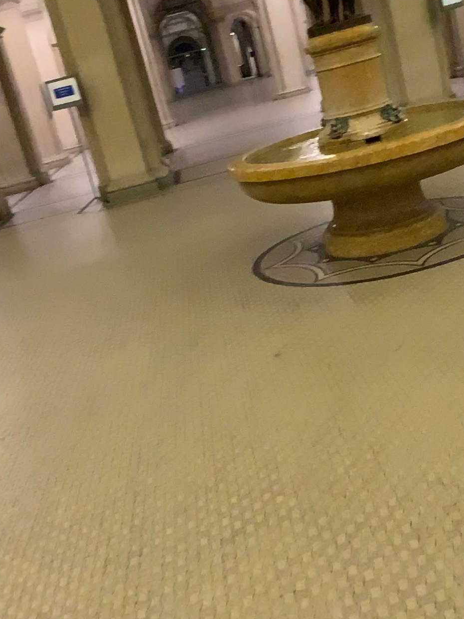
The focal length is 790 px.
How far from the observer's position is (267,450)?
125 inches

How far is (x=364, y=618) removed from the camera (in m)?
2.16

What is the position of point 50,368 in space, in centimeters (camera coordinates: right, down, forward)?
(-106, 34, 477)

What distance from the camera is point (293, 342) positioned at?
4.22 metres

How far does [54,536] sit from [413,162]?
294 cm

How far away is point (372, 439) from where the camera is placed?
3.05 metres

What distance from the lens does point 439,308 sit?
4138 millimetres

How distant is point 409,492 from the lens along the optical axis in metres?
2.66

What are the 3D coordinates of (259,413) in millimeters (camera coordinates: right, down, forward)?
(124, 451, 3523)

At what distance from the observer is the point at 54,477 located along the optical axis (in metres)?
3.48

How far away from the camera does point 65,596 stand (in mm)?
2625

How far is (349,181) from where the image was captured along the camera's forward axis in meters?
4.63

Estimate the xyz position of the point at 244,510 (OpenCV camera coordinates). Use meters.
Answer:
(0.05, 0.69, 2.81)
